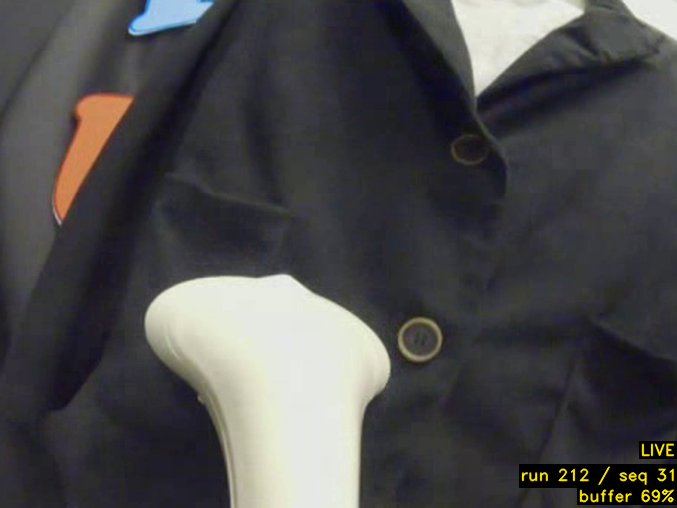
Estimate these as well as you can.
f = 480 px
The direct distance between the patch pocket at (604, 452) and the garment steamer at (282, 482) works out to 209 mm.
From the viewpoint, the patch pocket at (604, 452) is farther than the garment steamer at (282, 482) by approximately 112 mm.
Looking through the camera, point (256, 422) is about 117 mm away.
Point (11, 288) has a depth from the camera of 644 mm.
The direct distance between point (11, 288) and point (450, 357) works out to 717 mm.
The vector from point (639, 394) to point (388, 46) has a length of 280 mm.
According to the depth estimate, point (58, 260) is 232 mm from the camera.
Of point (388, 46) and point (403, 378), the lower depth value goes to point (403, 378).
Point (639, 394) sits 228 mm from the camera.
